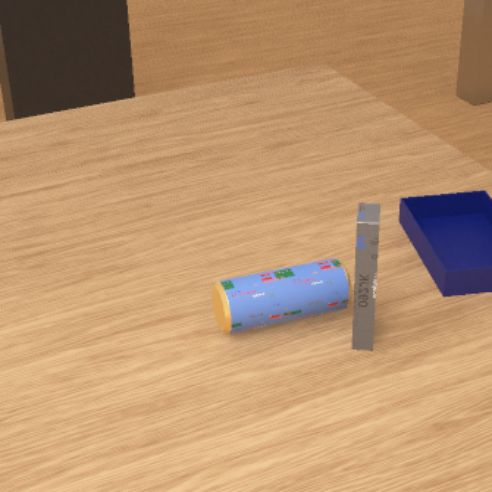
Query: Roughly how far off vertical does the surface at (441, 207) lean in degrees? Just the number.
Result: 0
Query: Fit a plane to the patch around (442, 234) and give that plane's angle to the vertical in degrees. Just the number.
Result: 90
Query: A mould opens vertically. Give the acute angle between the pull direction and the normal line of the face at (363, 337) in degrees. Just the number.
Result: 90
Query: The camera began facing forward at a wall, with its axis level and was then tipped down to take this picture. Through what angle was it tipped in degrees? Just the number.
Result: 30
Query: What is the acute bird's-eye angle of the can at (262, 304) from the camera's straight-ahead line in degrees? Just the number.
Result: 72
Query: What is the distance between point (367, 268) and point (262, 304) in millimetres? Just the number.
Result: 117
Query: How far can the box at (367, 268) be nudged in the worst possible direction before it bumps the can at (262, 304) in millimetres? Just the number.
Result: 16
